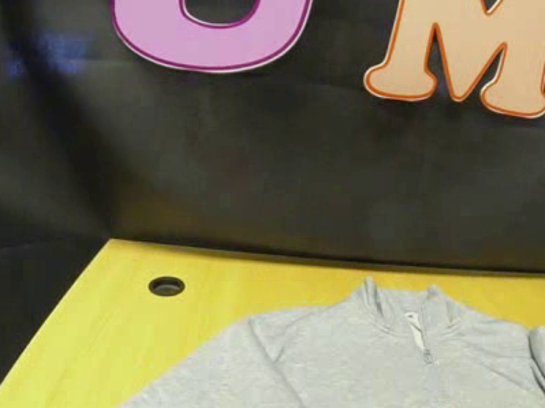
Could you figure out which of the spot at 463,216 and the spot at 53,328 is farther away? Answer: spot at 463,216
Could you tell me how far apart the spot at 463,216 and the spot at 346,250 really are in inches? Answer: 8.1
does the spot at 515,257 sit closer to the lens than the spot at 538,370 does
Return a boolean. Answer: false
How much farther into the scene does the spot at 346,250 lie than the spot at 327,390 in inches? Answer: 10.7
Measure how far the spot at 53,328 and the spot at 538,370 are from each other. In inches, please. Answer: 24.2
